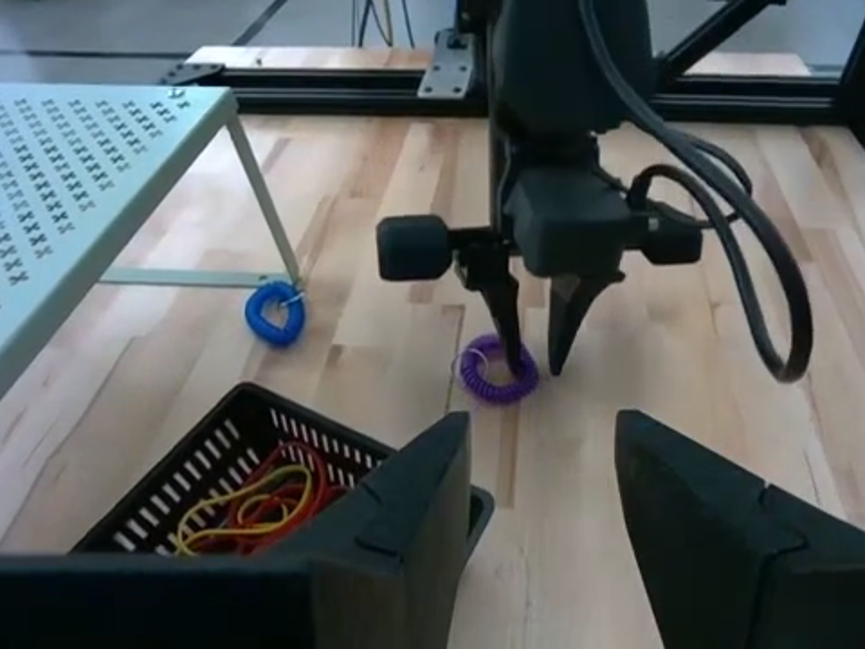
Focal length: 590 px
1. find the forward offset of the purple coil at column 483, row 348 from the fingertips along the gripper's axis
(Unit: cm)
About 26.6 centimeters along the axis.
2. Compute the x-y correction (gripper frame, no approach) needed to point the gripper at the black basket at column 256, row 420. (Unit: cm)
Move the gripper 13.9 centimeters left and 9.8 centimeters down.
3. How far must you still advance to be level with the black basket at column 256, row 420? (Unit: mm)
The black basket at column 256, row 420: 181 millimeters.
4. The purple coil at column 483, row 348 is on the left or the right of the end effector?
Hmm, left.
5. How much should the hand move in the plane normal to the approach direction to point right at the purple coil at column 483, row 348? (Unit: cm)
The alignment correction needed for the purple coil at column 483, row 348 in the gripper's own frame is 1.9 centimeters left and 9.0 centimeters down.
